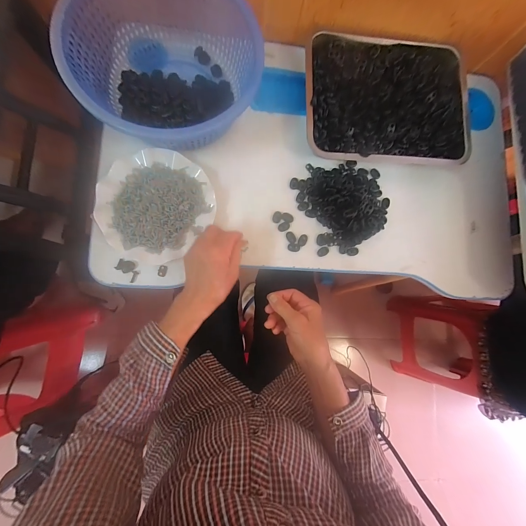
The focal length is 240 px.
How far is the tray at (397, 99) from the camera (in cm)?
45.7
